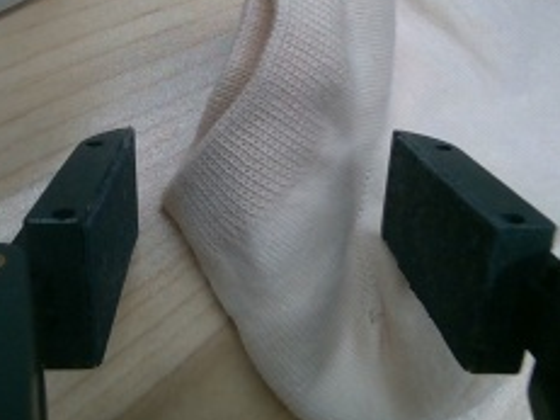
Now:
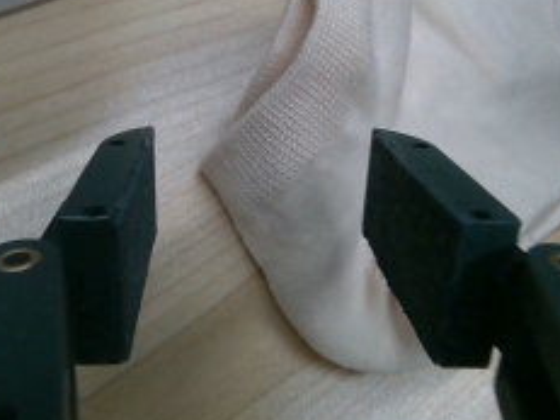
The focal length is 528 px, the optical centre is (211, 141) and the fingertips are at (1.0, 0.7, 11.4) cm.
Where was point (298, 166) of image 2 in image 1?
[263, 201]
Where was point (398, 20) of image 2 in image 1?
[378, 17]
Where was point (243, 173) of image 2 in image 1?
[203, 210]
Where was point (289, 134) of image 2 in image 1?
[251, 164]
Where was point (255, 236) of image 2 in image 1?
[222, 282]
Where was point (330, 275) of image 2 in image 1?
[309, 328]
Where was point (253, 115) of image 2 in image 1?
[208, 143]
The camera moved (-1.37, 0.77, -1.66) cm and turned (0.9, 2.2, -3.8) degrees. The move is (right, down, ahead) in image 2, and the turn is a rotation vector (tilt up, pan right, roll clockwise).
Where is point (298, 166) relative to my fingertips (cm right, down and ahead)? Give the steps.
Match in image 1: (263, 201)
Lens distortion: small
Corrected for the turn = (263, 201) rotated by (-0.9, -2.2, 3.8) degrees = (238, 212)
Disparity in x = 238 - 298 = -60 px
Pixels from centre = 238 - 211 = 27 px
Depth = (focal length * move right - pixels from centre * move ahead) / disparity = (528 * (-1.37) - 27 * (-1.66)) / (-60) = (-723.36 - (-44.82)) / (-60) = -678.54 / (-60) = 11.3 cm
Right of the camera = (x - centre x) * depth / focal length = (298 - 211) * 11.3 / 528 = 1.9 cm
Down from the camera = (y - centre y) * depth / focal length = (166 - 141) * 11.3 / 528 = 0.5 cm
Offset = (right, down, depth) - fingertips = (1.9, 0.5, 11.3) - (1.0, 0.7, 11.4) = (0.9, -0.2, -0.1) cm
If I closed now, would that point be between the fingertips? yes
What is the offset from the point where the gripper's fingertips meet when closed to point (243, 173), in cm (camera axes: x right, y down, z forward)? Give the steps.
Match in image 1: (203, 210)
Lens distortion: small
Corrected for the turn = (203, 210) rotated by (-0.9, -2.2, 3.8) degrees = (178, 217)
Disparity in x = 178 - 243 = -65 px
Pixels from centre = 178 - 211 = -33 px
Depth = (focal length * move right - pixels from centre * move ahead) / disparity = (528 * (-1.37) - (-33) * (-1.66)) / (-65) = (-723.36 - 54.78) / (-65) = -778.14 / (-65) = 12.0 cm
Right of the camera = (x - centre x) * depth / focal length = (243 - 211) * 12.0 / 528 = 0.7 cm
Down from the camera = (y - centre y) * depth / focal length = (173 - 141) * 12.0 / 528 = 0.7 cm
Offset = (right, down, depth) - fingertips = (0.7, 0.7, 12.0) - (1.0, 0.7, 11.4) = (-0.3, 0.0, 0.6) cm
If I closed now, would that point be between the fingertips? maybe
